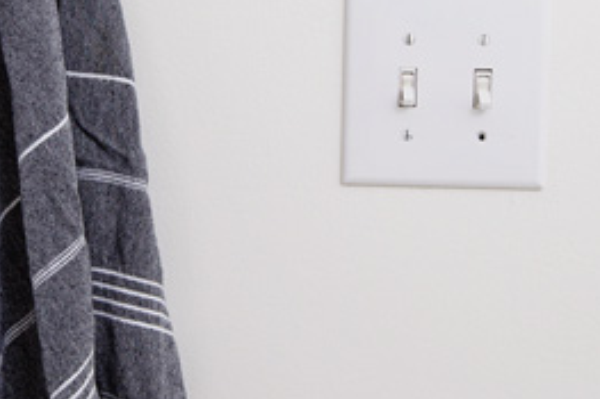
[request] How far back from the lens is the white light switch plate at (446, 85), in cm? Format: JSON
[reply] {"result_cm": 82.1}
